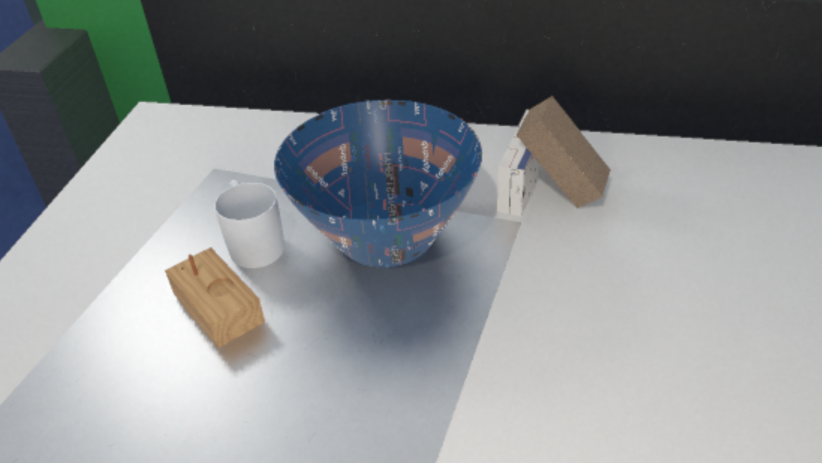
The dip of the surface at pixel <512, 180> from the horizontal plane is 90 degrees.
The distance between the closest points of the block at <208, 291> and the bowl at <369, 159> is 9.6 centimeters.
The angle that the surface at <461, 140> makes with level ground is 69 degrees.
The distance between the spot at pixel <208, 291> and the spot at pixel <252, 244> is 7.7 centimeters.
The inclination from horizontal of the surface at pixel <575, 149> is 48 degrees.
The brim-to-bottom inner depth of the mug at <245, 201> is 6.7 centimeters.
